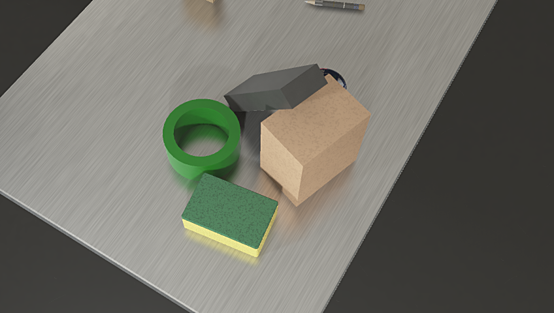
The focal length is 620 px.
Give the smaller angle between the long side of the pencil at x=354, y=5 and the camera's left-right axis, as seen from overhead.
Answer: 6°
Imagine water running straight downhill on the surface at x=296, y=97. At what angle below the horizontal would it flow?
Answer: 36°
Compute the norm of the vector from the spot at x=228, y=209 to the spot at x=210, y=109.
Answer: 15 cm
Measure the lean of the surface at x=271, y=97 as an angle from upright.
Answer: 0°
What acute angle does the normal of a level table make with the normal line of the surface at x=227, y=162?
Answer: 90°
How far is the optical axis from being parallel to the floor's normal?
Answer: 27°
